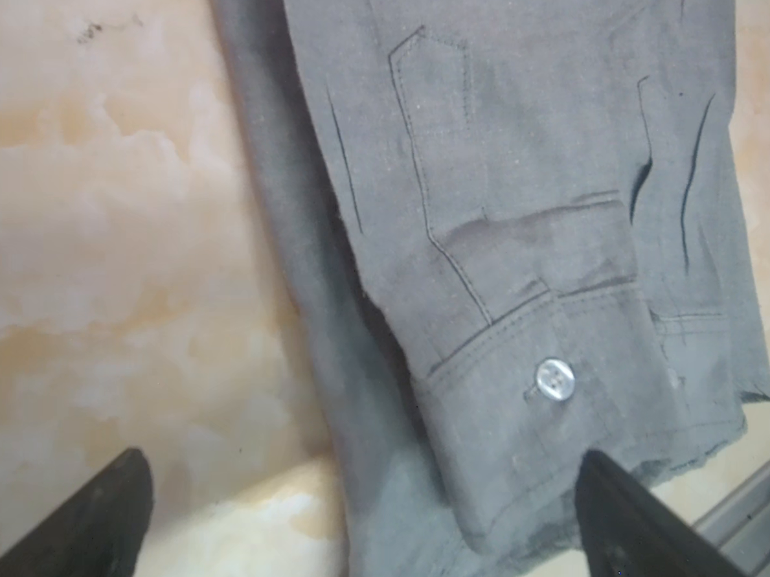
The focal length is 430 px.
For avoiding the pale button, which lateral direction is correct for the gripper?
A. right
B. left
B. left
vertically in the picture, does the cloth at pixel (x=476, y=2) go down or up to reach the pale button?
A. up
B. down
B. down
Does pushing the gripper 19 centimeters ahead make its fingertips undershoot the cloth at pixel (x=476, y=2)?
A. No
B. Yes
A. No
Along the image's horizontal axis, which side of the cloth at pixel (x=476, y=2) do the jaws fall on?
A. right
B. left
B. left
